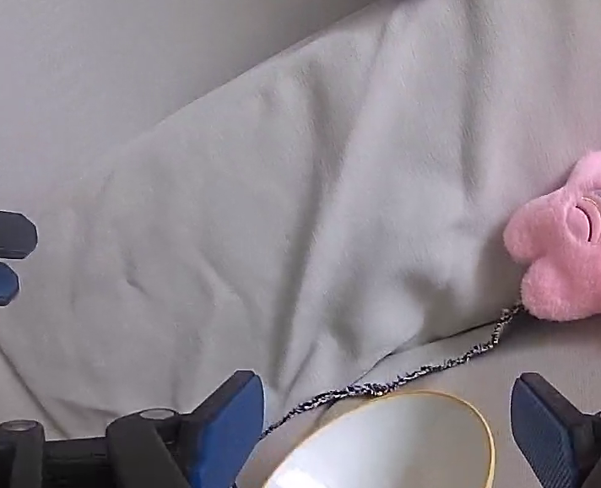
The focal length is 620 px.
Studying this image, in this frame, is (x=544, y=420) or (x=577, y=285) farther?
(x=577, y=285)

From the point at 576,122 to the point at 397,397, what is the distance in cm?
25.7

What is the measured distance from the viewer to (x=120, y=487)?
0.249 feet

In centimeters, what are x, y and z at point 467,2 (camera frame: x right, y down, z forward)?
(12.5, -18.6, 44.8)

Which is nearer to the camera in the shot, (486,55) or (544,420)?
(544,420)

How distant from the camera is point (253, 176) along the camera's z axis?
0.521m

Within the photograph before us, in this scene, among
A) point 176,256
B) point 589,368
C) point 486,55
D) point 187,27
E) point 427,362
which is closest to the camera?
point 589,368

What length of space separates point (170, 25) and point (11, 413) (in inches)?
19.92

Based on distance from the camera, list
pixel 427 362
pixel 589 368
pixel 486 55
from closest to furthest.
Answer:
pixel 589 368
pixel 486 55
pixel 427 362

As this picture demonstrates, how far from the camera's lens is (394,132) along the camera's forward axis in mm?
480

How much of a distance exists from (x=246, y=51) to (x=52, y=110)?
0.285 meters

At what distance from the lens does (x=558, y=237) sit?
418 millimetres

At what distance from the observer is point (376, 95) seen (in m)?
0.472

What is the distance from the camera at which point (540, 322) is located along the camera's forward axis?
0.465 meters

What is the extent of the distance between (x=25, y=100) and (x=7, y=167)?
10.3 cm

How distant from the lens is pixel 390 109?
0.475 meters

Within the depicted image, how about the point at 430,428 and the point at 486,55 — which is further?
the point at 486,55

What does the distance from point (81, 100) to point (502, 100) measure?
557mm

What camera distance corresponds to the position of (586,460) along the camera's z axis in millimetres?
87

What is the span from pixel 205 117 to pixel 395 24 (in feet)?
0.582

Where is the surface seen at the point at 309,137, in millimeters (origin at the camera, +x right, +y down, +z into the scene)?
(6, -85, 501)

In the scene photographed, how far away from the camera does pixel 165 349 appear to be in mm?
593

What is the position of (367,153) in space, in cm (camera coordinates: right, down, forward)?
(5.2, -7.0, 48.5)
